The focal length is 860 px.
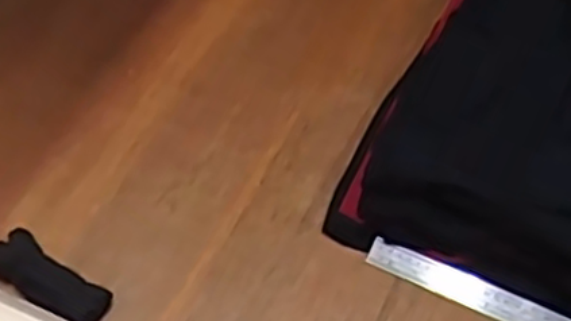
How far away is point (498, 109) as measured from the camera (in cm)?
93.9

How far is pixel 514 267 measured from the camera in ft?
2.651

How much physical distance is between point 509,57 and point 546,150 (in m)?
0.135

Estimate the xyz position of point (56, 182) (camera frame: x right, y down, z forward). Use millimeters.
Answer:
(-236, 23, 896)

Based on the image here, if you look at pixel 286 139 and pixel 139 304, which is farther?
pixel 286 139

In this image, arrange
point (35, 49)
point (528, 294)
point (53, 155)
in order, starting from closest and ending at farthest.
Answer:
point (528, 294) → point (53, 155) → point (35, 49)

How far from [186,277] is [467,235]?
0.274 metres

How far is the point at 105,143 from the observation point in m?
0.943

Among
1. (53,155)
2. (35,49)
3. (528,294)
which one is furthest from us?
(35,49)

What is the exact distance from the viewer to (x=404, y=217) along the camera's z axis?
32.83 inches

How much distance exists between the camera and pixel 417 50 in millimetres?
1020

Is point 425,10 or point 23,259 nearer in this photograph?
point 23,259

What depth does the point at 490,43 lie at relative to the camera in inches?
39.10

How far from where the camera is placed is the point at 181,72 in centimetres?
100.3

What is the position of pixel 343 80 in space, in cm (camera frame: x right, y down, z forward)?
(6.8, -9.3, 99.9)

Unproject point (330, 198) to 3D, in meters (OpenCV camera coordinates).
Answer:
(0.047, 0.040, 0.897)

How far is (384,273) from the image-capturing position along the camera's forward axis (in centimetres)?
83.9

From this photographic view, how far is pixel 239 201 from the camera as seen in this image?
35.32 inches

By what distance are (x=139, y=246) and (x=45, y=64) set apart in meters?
0.290

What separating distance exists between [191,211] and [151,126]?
13.4 cm

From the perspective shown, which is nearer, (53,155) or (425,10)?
(53,155)

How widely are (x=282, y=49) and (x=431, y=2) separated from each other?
20.8 centimetres

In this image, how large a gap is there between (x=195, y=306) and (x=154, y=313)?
3.8 centimetres
